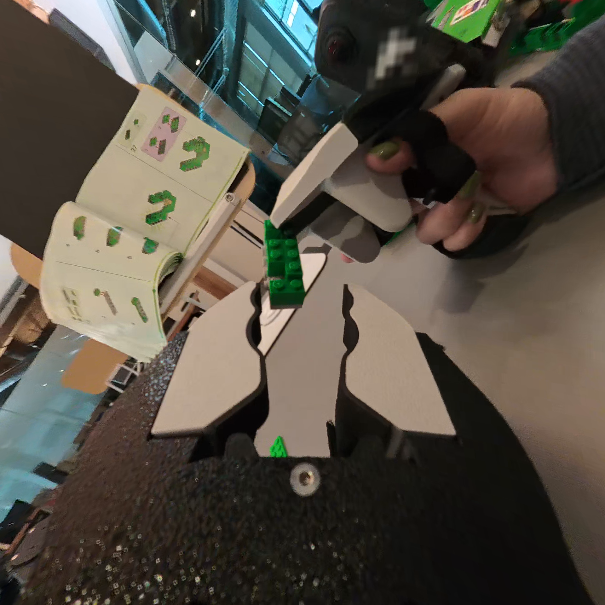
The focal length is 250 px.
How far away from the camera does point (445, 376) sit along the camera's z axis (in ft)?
0.25

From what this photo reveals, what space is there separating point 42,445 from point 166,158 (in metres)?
5.10

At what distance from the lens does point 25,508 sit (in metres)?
2.40

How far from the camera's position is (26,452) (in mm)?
3460

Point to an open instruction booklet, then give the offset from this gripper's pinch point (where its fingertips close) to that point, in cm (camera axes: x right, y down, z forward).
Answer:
(137,235), offset (-22.2, -8.1, 19.7)

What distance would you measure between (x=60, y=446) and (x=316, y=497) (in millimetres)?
5302

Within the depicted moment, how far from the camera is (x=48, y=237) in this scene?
0.36 meters

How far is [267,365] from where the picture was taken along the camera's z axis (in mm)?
363

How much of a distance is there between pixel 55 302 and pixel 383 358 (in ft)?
1.59

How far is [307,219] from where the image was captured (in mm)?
156

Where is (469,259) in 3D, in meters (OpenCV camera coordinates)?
(0.118, -0.031, 0.180)

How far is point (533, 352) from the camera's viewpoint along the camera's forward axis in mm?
123

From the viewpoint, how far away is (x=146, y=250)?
0.33 m

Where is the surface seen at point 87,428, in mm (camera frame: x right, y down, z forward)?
(-3125, 1832, 3694)

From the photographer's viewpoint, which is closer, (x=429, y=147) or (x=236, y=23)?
(x=429, y=147)

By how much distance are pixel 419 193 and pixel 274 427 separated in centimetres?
24.7

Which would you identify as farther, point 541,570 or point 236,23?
point 236,23

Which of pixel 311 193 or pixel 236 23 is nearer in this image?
pixel 311 193
